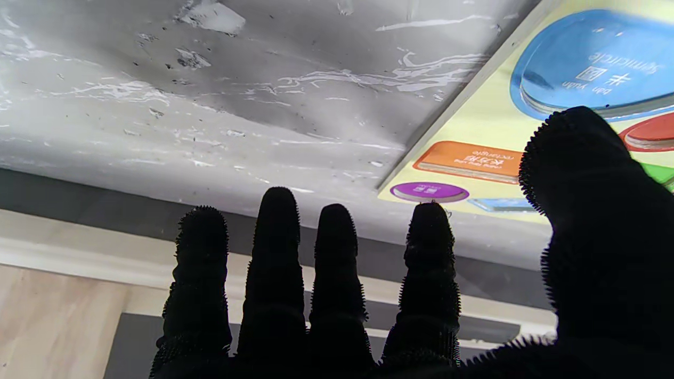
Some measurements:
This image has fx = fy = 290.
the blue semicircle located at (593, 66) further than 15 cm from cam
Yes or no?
no
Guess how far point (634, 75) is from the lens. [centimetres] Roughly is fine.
8 cm, roughly.
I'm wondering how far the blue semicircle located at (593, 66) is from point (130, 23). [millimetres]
Just about 132 mm.
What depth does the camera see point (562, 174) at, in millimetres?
It's 61 mm away.
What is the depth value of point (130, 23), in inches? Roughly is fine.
Estimated at 3 in.
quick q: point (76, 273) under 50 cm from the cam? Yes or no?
yes
